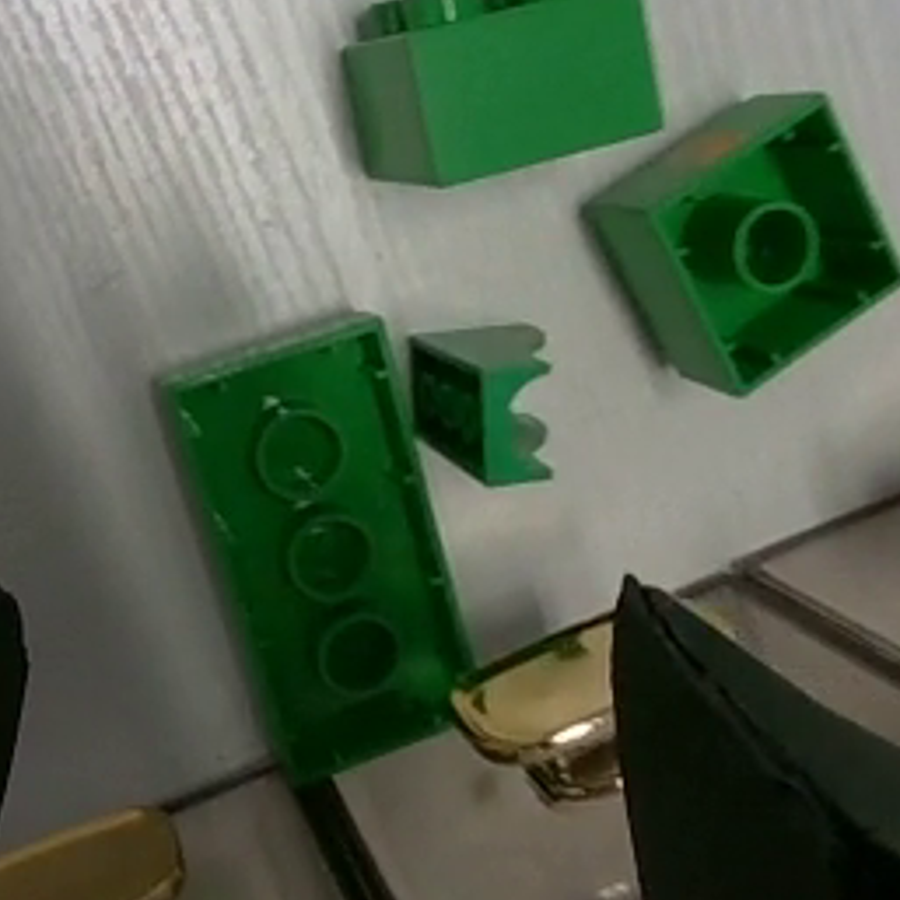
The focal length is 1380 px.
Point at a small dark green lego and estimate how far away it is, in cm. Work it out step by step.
Position in the image: (747, 246)
Edge pixels: (637, 310), (860, 176)
Apparent span = √((860 - 637)² + (310 - 176)²) = 260 px
Real span ≈ 3.6 cm
Depth = focal length · real span / apparent span = 1380 · 3.6 / 260 = 19.1 cm
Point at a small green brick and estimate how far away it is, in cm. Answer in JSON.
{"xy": [467, 369], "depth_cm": 18.3}
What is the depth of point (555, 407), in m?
0.214
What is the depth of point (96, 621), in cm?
20.2
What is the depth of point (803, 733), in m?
0.100
